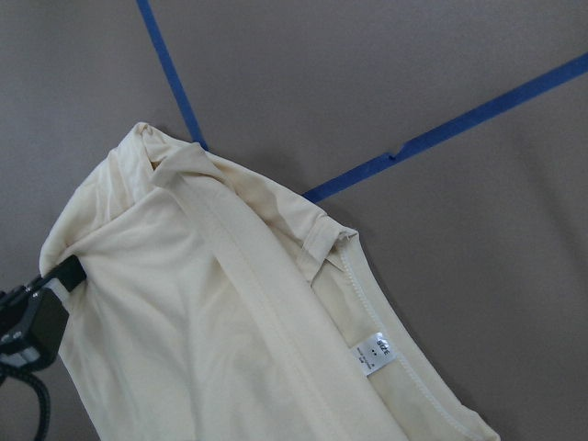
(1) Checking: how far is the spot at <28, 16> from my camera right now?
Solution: Estimated at 15.8 in.
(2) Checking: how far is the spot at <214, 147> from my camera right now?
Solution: Estimated at 12.9 in.
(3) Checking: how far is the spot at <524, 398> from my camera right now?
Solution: Estimated at 10.0 in.
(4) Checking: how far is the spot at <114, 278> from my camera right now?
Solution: Estimated at 13.9 in.
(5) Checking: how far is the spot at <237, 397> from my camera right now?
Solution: Estimated at 12.1 in.
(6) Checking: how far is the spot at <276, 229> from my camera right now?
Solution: Estimated at 12.0 in.
